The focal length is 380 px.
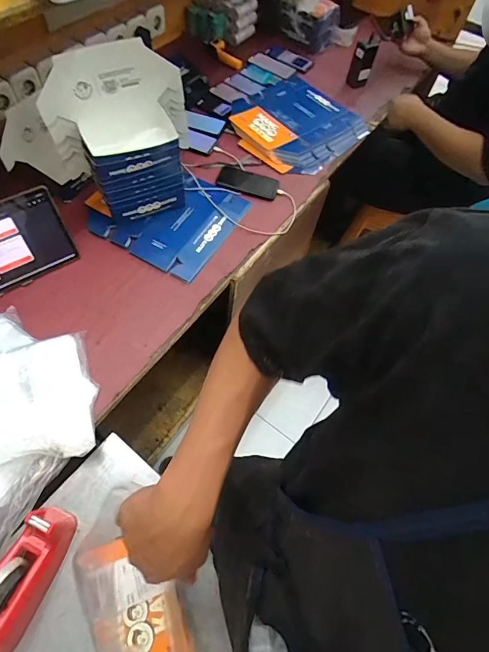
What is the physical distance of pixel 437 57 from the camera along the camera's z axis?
4.631ft

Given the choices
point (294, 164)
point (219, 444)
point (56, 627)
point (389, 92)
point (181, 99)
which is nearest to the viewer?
point (219, 444)

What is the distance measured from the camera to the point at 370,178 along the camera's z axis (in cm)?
132.9

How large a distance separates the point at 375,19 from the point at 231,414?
5.510 ft

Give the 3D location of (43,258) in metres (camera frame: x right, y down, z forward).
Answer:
(-0.443, -0.150, 0.816)

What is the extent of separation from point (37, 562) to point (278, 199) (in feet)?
2.952

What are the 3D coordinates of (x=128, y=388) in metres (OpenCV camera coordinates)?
(-0.229, 0.119, 0.744)

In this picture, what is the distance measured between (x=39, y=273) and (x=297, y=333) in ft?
2.360

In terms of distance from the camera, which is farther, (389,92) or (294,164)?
(389,92)

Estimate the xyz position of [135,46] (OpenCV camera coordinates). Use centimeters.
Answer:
(-21.3, -54.0, 70.8)

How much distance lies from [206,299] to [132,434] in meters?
0.627

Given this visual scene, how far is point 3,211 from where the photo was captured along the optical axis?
2.464ft

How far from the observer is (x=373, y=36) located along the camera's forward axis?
53.38 inches

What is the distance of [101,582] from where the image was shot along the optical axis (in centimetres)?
51.8

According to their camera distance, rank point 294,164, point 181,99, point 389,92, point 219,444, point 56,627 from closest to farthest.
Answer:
point 219,444 < point 56,627 < point 181,99 < point 294,164 < point 389,92

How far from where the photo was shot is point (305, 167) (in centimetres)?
109.0

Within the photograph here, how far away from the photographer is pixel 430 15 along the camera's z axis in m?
1.592

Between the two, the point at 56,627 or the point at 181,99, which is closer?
the point at 56,627

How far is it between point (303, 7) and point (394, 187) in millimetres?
732

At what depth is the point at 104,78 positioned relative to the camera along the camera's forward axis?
2.438 ft

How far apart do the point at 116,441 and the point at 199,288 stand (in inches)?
14.02

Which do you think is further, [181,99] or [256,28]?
[256,28]

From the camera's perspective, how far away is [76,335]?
2.450 ft
